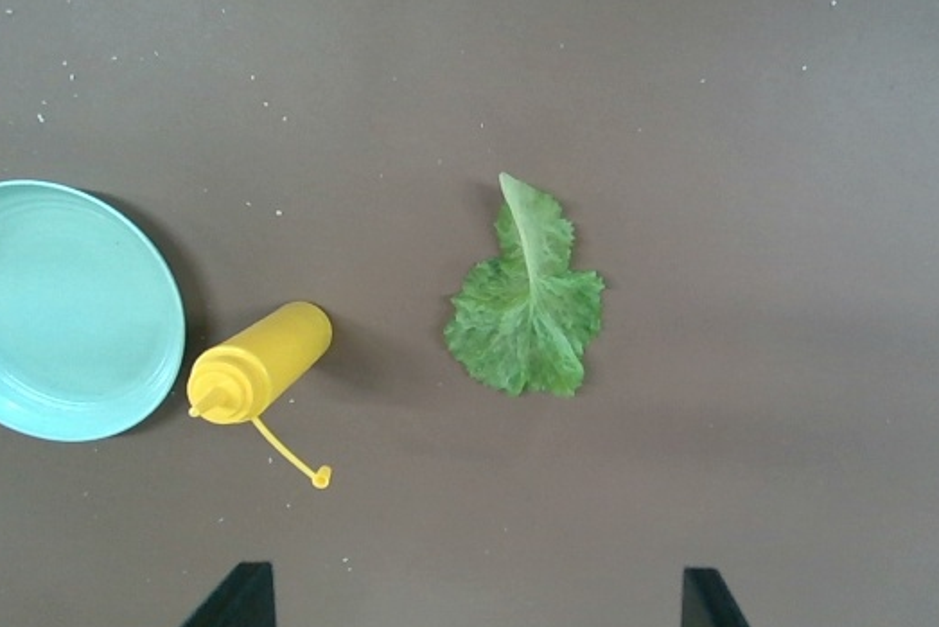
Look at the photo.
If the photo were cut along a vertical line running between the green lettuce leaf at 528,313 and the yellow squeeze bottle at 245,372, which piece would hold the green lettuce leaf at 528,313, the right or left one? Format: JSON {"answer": "right"}
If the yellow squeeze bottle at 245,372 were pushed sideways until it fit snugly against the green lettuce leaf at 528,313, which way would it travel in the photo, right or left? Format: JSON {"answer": "right"}
